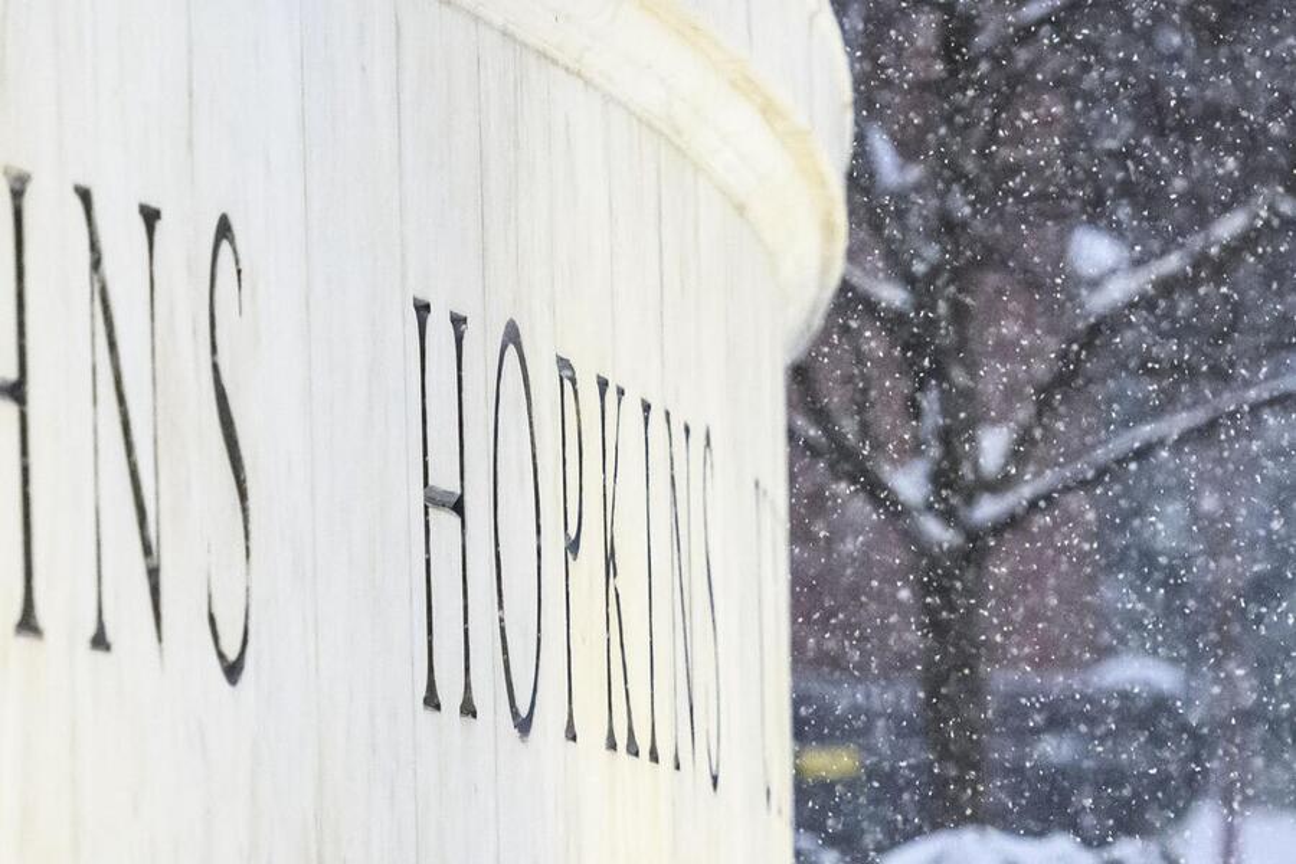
the letter n at (121, 415) major axis length (m) = 0.2
the letter n at (121, 415) range from camera (m) = 1.5
the carved black letter at (229, 451) longest dimension (m) = 0.2
